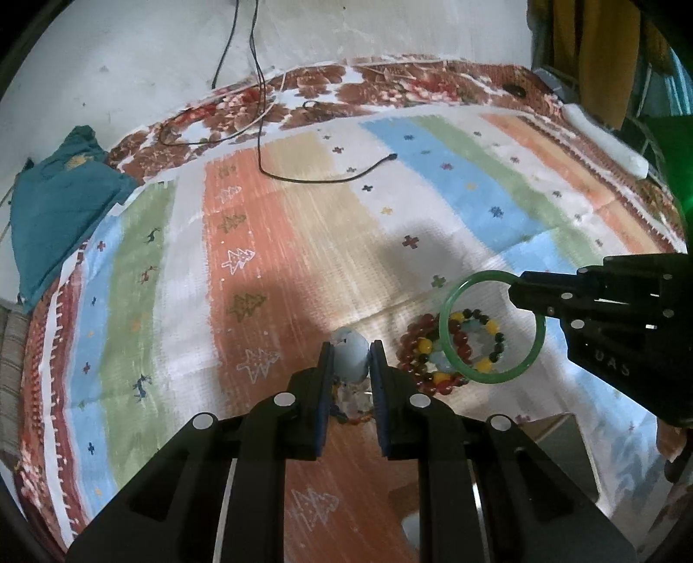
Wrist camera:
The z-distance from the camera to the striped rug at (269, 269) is 27.9 centimetres.
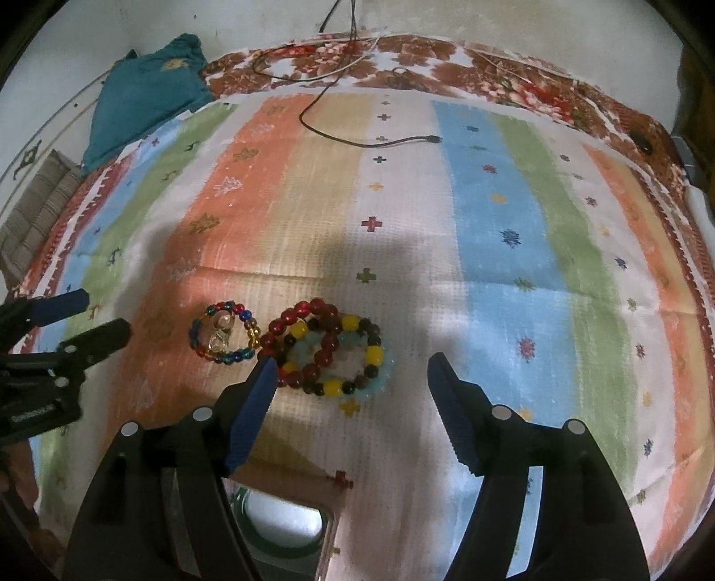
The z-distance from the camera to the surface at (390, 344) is 20.3 centimetres.
